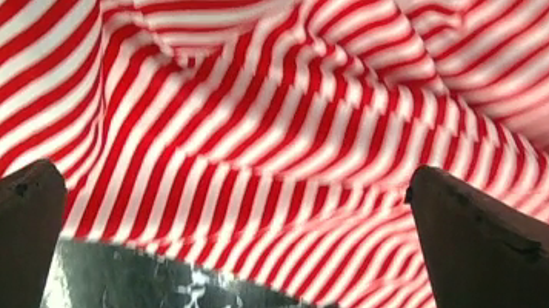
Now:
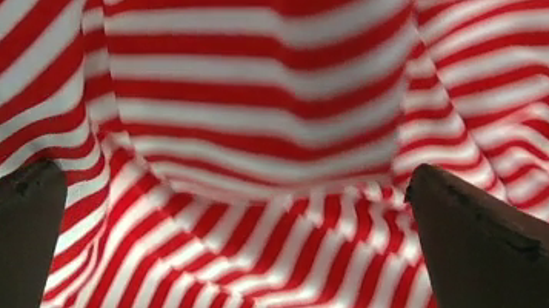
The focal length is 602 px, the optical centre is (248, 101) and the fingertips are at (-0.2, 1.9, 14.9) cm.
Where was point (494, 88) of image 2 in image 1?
out of view
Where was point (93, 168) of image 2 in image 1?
[97, 36]
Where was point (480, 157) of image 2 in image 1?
[398, 13]
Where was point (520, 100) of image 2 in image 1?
out of view
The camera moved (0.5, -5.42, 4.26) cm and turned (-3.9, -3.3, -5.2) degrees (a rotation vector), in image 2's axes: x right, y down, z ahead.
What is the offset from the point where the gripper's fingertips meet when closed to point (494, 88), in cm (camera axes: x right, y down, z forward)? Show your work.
Same point in image 1: out of view, so can't triangulate
Depth: about 14.9 cm
Right of the camera = (x - centre x) * depth / focal length = (494 - 248) * 14.9 / 602 = 6.1 cm
Down from the camera = (y - centre y) * depth / focal length = (88 - 101) * 14.9 / 602 = -0.3 cm
Offset = (right, down, depth) - fingertips = (6.1, -0.3, 14.9) - (-0.2, 1.9, 14.9) = (6.3, -2.2, 0.0) cm
Is that point where the fingertips would close? no
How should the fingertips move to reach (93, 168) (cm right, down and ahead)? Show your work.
Same point in image 1: (97, 36)
Lens distortion: small
With the camera's turn undone = (97, 36) rotated by (3.9, 3.3, 5.2) degrees = (140, -17)
Disparity in y = -17 - 168 = -185 px
Pixels from centre = -17 - 101 = -118 px
Depth = (focal length * move down - pixels from centre * move ahead) / disparity = (602 * (-5.42) - (-118) * 4.26) / (-185) = (-3262.84 - (-502.68)) / (-185) = -2760.16 / (-185) = 14.9 cm
Right of the camera = (x - centre x) * depth / focal length = (93 - 248) * 14.9 / 602 = -3.8 cm
Down from the camera = (y - centre y) * depth / focal length = (168 - 101) * 14.9 / 602 = 1.7 cm
Offset = (right, down, depth) - fingertips = (-3.8, 1.7, 14.9) - (-0.2, 1.9, 14.9) = (-3.6, -0.2, 0.0) cm
Is that point where the fingertips would close? maybe
